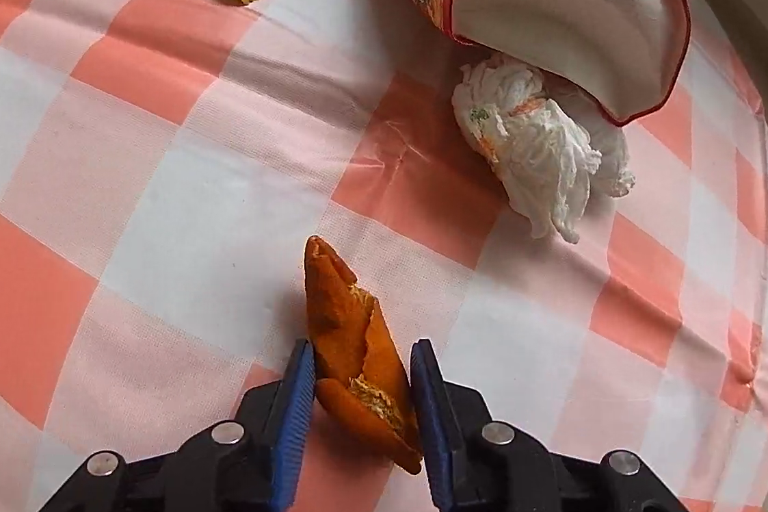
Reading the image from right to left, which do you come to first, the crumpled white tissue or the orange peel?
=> the crumpled white tissue
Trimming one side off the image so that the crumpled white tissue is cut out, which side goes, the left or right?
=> right
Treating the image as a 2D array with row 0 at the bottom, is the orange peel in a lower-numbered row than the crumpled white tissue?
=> yes
